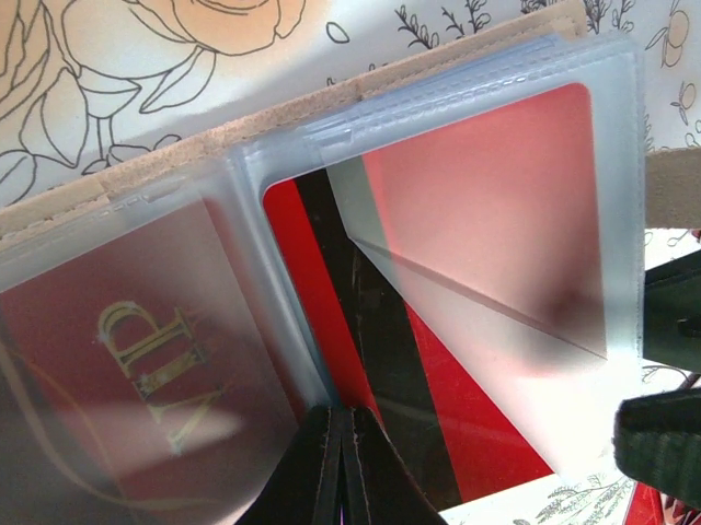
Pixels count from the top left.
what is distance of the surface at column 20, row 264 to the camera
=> 6.1cm, roughly.
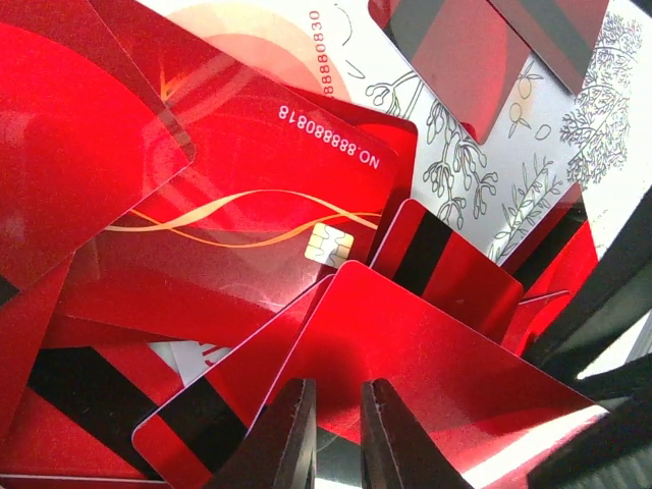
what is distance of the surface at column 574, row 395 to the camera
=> 10.7cm, roughly.
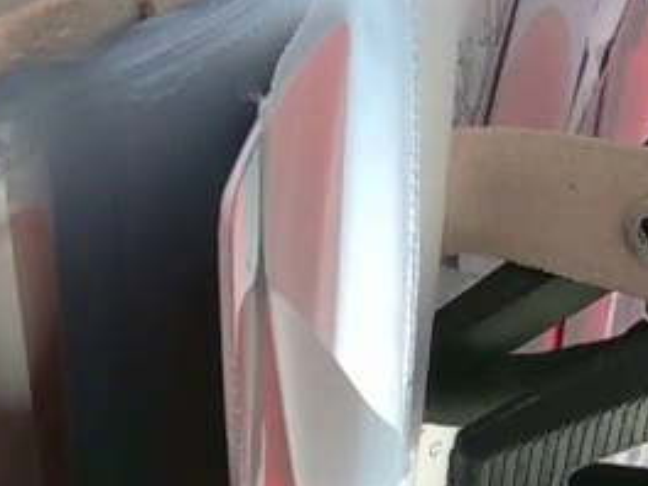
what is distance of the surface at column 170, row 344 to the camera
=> 10.5cm, roughly.
